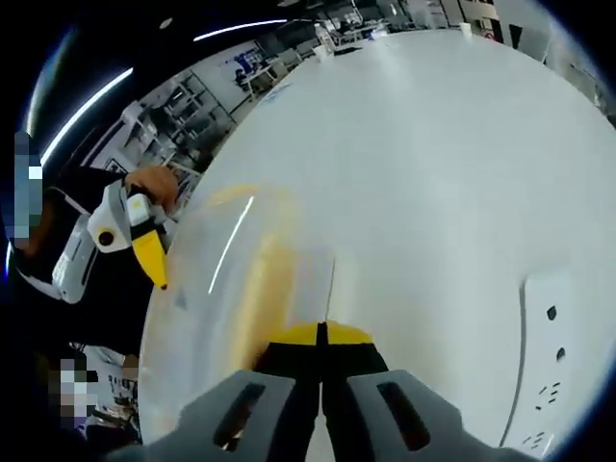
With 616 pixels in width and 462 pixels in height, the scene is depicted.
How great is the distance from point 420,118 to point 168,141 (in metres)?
4.846

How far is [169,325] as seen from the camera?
22.6 centimetres

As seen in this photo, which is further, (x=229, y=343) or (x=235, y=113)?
(x=235, y=113)

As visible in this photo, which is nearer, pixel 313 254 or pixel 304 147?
pixel 313 254

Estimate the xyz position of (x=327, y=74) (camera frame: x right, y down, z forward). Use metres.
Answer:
(0.024, -0.521, 0.509)

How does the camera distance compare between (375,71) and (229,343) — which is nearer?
(229,343)

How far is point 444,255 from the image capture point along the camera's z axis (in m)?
0.124

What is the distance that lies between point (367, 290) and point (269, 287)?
0.090 m

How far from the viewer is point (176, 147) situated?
3.262 meters

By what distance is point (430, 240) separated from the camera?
0.442ft

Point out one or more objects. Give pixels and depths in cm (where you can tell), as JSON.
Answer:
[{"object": "table", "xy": [434, 144], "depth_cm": 17.6}, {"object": "yellow latch", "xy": [260, 297], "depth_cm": 17.8}, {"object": "box", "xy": [207, 297], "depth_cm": 21.4}, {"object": "white power strip", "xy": [551, 367]}]

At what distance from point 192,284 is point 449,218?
316mm

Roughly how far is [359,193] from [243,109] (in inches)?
220.52

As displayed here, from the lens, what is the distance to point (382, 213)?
166 millimetres

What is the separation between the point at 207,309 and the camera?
0.671 feet

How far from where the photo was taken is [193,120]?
3649 millimetres

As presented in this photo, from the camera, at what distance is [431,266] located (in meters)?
0.125

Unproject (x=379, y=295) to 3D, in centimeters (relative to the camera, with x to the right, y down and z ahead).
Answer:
(4.1, 4.2, 13.3)
